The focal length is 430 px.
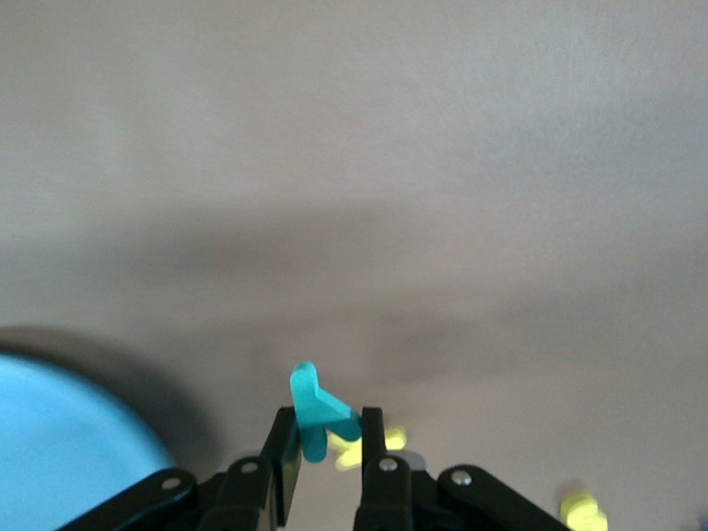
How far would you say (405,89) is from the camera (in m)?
0.180

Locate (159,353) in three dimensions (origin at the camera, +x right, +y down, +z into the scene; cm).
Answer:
(-9.4, 4.0, 20.3)

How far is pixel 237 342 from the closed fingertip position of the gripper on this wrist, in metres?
0.067

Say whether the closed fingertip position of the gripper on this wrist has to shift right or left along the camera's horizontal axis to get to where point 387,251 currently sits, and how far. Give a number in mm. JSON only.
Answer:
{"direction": "right", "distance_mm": 24}

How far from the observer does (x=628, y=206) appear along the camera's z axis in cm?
19.3

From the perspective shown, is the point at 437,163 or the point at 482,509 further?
the point at 437,163

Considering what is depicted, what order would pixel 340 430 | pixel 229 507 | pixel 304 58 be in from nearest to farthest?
1. pixel 229 507
2. pixel 340 430
3. pixel 304 58

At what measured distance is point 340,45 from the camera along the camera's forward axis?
0.578ft

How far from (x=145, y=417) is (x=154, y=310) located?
0.182ft

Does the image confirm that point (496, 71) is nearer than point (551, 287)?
Yes

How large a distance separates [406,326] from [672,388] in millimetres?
139

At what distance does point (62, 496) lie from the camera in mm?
213

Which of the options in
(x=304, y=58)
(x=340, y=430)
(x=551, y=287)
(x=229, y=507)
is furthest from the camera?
(x=551, y=287)

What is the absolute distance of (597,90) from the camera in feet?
0.597

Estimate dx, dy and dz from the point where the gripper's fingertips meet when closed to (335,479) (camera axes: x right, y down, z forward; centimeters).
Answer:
(-0.1, 4.6, 5.6)

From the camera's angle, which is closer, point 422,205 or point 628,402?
point 422,205

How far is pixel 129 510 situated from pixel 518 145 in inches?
7.37

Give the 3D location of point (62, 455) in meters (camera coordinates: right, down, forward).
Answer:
(-0.144, 0.090, 0.208)

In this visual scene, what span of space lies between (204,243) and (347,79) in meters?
0.095

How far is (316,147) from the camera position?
7.28 inches

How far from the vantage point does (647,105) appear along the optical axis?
0.184 m

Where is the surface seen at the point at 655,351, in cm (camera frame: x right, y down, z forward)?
(14.6, 4.0, 20.8)

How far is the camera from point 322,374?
0.681ft

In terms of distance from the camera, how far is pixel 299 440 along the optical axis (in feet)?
0.503

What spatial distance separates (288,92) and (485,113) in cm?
8.4

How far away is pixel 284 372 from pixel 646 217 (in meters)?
0.183

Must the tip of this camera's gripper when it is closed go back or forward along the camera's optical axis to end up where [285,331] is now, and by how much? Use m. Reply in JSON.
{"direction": "forward", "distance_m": 0.038}
